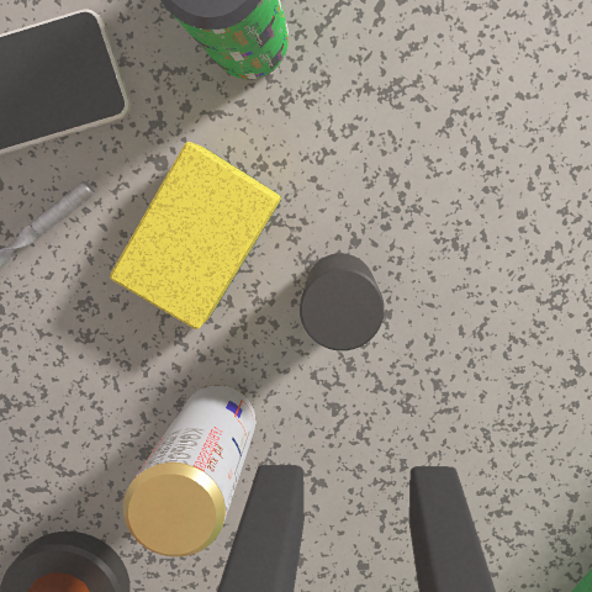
<question>How far does the can at pixel (x=191, y=474) sit from the gripper fingertips (cm)? Number only.</question>
<answer>18.7</answer>
<question>Between the drill bit and the cylinder at pixel (x=341, y=302), which sits closer to the tool tip?</question>
<answer>cylinder</answer>
<question>What planar nudge makes the fingers point straight at the can at pixel (x=236, y=32) (cm)? Number only. Positive means left and up.</question>
<answer>5.8, 13.8</answer>
